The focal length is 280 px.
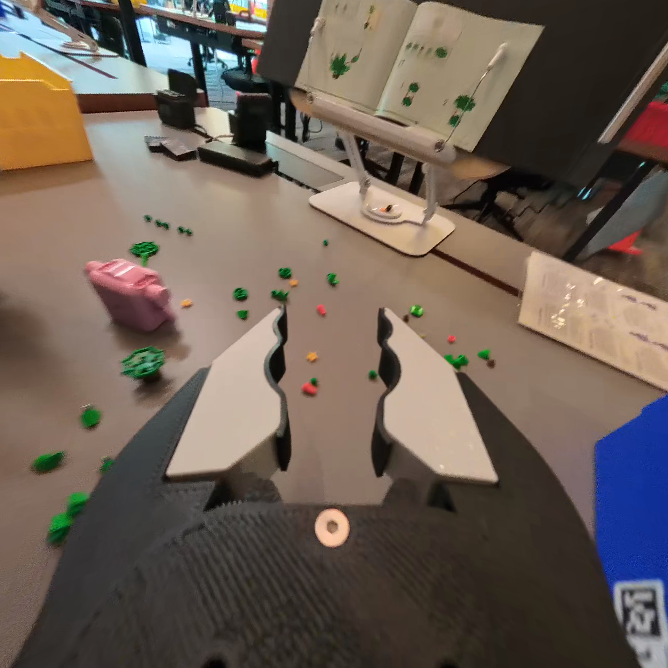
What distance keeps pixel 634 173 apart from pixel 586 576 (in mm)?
1918

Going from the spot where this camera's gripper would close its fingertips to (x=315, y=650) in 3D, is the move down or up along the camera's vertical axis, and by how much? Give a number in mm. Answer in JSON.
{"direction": "down", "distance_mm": 57}

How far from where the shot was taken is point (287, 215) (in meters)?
0.44

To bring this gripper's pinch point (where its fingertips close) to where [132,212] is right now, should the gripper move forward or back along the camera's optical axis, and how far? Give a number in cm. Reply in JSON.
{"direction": "forward", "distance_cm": 23.1}

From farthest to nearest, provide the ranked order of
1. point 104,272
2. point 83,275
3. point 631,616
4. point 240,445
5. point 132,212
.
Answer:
point 132,212 → point 83,275 → point 104,272 → point 631,616 → point 240,445

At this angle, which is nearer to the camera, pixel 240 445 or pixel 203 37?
pixel 240 445

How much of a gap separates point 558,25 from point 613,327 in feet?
1.08

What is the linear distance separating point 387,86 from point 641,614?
0.48 m

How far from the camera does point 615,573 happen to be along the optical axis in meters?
0.17

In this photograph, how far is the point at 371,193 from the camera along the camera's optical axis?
0.53 meters

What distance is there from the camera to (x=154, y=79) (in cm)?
80.4

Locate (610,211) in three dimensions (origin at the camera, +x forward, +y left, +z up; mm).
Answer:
(1390, -1370, 610)

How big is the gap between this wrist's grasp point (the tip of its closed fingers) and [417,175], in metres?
2.08

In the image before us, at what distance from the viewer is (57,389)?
210mm

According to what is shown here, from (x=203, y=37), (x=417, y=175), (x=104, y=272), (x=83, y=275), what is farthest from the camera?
(x=203, y=37)

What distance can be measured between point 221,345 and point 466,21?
39.4 cm

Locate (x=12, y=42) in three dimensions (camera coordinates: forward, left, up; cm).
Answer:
(84.2, 96.6, 87.4)

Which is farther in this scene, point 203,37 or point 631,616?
point 203,37

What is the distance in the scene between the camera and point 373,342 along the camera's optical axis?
0.29 m

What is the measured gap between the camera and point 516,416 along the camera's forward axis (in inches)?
9.94

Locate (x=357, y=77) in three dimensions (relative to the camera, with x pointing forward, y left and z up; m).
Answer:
(0.341, -0.029, 0.312)

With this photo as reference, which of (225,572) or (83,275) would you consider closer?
(225,572)

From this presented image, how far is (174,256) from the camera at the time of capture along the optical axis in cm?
33.3

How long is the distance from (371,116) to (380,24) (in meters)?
0.10

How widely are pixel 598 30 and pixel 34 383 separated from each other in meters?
0.53

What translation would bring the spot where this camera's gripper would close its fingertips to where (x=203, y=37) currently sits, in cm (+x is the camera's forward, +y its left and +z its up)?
(190.8, 96.3, 216.6)

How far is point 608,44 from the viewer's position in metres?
0.23
